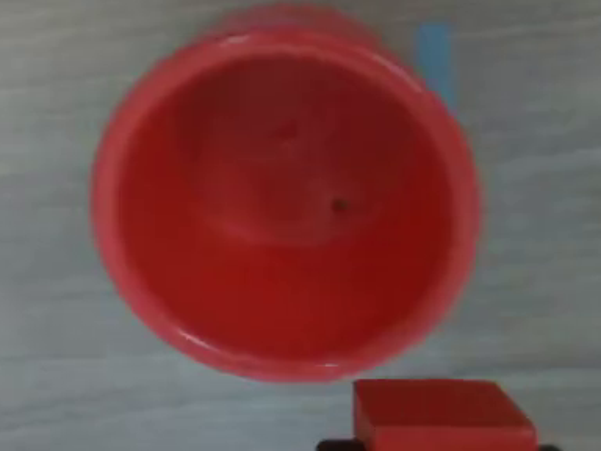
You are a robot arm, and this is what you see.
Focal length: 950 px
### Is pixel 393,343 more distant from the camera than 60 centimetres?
Nope.

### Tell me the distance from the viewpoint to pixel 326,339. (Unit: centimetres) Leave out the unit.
25.9

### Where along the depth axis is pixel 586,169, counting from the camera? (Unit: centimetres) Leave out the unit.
30.7

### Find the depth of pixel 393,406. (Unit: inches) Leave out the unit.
6.4

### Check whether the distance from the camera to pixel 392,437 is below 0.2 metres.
Yep.

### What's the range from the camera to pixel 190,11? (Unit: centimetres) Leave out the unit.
28.7

